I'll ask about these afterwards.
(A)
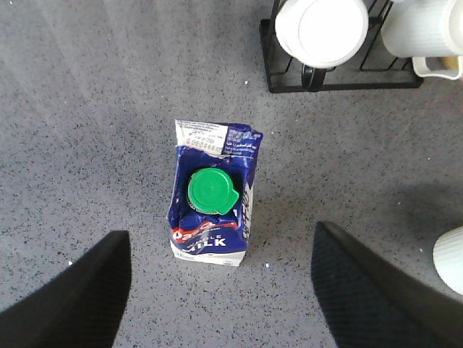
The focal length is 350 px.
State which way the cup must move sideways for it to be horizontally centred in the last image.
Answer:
left
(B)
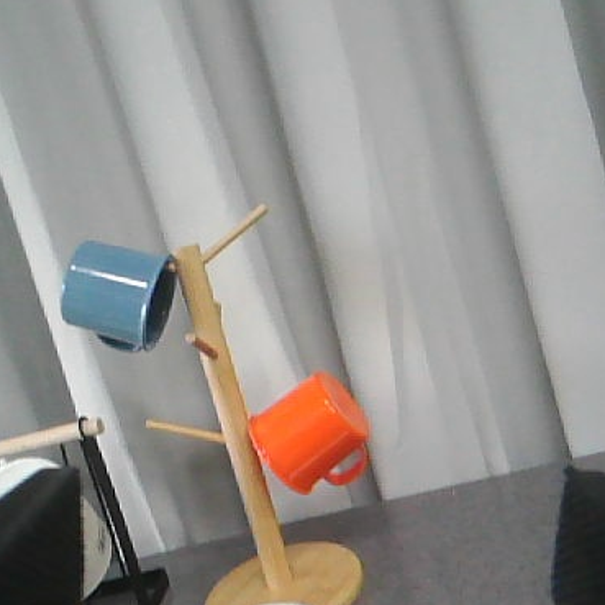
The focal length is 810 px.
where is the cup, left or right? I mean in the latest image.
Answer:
left
